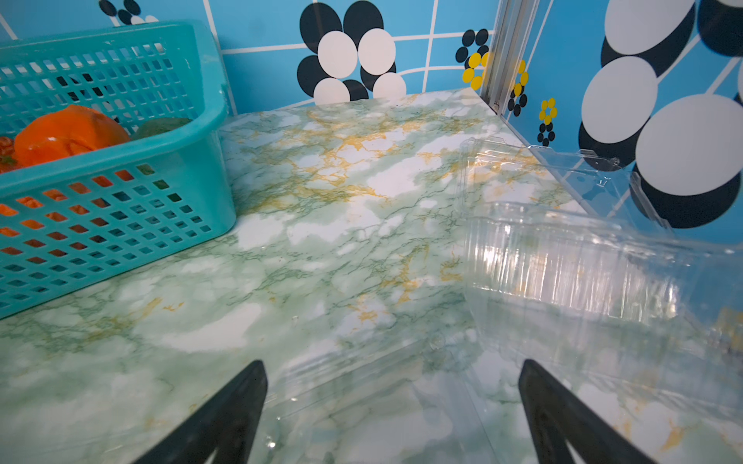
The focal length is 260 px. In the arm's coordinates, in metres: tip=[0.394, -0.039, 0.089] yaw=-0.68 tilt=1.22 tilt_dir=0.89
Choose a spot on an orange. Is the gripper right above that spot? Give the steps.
Orange: at (81, 123)
Where the gripper would land: (385, 417)
Offset right in the image ~ -0.273 m
Offset up in the image ~ 0.192 m
Image right, in the arm's axes = (cos(yaw), sin(yaw)) = (cos(-0.68), sin(-0.68)) = (0.778, -0.629)
Image up, in the arm's axes = (-sin(yaw), cos(yaw)) = (0.629, 0.778)
Move = offset right * image right + offset up * image up = -0.273 * (0.778, -0.629) + 0.192 * (0.629, 0.778) = (-0.092, 0.321) m
Goal = tip + move = (0.394, -0.039) + (-0.092, 0.321) = (0.302, 0.282) m
Length of the move = sqrt((-0.092)**2 + 0.321**2) = 0.334 m
Lined up (within 0.02 m)? 0.334 >= 0.02, so no
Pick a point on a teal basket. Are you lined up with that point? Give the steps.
Teal basket: at (99, 211)
Where the gripper would land: (385, 417)
Offset right in the image ~ -0.182 m
Offset up in the image ~ 0.090 m
Image right, in the arm's axes = (cos(yaw), sin(yaw)) = (cos(-0.68), sin(-0.68)) = (0.778, -0.629)
Image up, in the arm's axes = (-sin(yaw), cos(yaw)) = (0.629, 0.778)
Move = offset right * image right + offset up * image up = -0.182 * (0.778, -0.629) + 0.090 * (0.629, 0.778) = (-0.085, 0.184) m
Goal = tip + move = (0.394, -0.039) + (-0.085, 0.184) = (0.309, 0.145) m
Length of the move = sqrt((-0.085)**2 + 0.184**2) = 0.203 m
Lined up (within 0.02 m)? 0.203 >= 0.02, so no
